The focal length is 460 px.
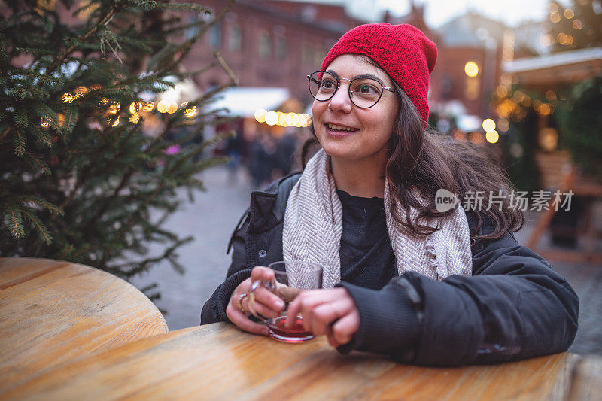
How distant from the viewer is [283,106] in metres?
21.5

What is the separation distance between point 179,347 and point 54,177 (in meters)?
1.60

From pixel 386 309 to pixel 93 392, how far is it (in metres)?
0.64

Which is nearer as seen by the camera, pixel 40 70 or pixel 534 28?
pixel 40 70

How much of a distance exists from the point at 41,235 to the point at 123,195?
0.89m

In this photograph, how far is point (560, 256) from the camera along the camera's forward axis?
5.87 meters

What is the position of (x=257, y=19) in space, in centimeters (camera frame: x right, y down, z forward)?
(-268, -1120, 2838)

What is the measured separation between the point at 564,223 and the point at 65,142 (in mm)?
6753

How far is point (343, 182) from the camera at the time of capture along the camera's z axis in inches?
72.5

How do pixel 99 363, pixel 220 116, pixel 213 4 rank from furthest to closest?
pixel 213 4 > pixel 220 116 > pixel 99 363

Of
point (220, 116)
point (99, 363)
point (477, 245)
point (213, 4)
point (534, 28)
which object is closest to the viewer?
point (99, 363)

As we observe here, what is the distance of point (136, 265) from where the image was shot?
2.71 metres

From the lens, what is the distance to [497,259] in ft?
4.66

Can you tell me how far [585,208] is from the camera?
633 cm

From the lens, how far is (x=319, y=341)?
119 cm

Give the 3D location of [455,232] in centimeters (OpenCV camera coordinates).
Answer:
(54, 11, 159)

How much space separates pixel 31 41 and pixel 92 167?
65 centimetres

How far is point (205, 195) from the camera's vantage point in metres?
11.5

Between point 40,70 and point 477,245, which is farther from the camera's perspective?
point 40,70

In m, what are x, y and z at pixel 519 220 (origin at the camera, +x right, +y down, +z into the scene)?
(0.79, 0.07, 1.66)

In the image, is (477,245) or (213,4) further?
(213,4)

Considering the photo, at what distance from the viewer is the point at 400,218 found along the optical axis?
5.42 feet

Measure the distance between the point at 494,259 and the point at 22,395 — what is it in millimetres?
1317
